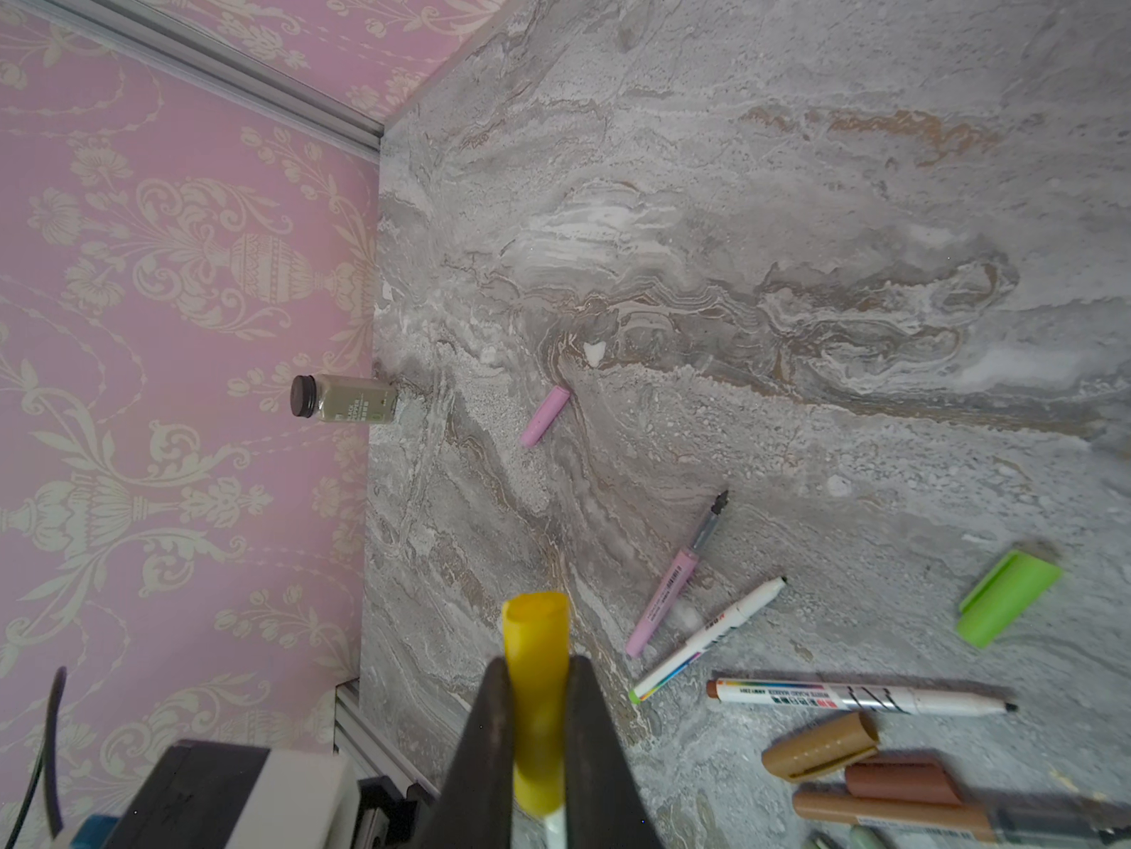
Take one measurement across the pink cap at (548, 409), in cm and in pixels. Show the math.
Actual size: about 5.7 cm
Endpoints: (523, 445), (564, 388)
Apparent size = sqrt((564 - 523)^2 + (445 - 388)^2) = 70 px
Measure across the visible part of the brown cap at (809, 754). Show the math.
Actual size: about 5.7 cm
Endpoints: (769, 771), (874, 728)
Apparent size = sqrt((874 - 769)^2 + (771 - 728)^2) = 113 px
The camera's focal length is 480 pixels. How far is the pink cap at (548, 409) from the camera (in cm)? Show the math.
Depth = focal length * actual size / apparent size = 480 * 5.7 / 70 = 39.1 cm
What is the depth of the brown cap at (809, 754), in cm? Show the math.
Depth = focal length * actual size / apparent size = 480 * 5.7 / 113 = 24.2 cm
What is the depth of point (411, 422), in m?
0.55
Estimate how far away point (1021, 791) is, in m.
0.19
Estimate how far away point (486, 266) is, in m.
0.46
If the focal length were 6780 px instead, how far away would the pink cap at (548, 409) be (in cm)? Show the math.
Depth = focal length * actual size / apparent size = 6780 * 5.7 / 70 = 552.1 cm
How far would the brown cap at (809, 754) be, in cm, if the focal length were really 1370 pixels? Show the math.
Depth = focal length * actual size / apparent size = 1370 * 5.7 / 113 = 69.1 cm
